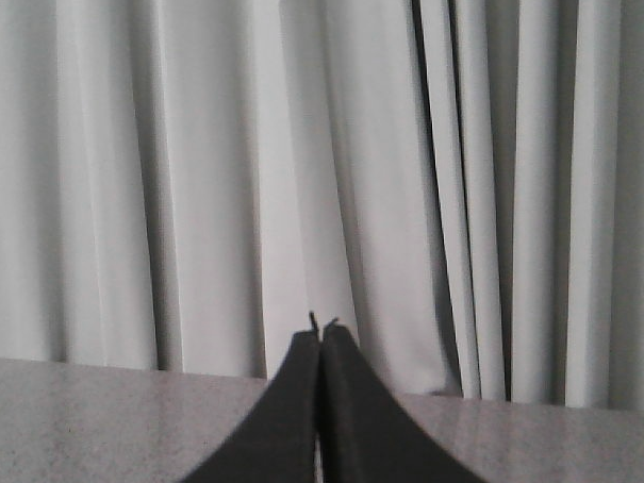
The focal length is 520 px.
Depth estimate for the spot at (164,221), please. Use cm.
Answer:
about 73.3 cm
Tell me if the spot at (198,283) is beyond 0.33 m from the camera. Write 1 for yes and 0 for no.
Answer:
1
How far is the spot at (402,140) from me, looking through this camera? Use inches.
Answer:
about 24.2 in
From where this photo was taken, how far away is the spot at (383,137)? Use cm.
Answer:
about 63.0 cm
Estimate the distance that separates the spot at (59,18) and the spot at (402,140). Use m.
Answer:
about 0.520 m
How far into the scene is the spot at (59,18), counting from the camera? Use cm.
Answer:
about 73.4 cm
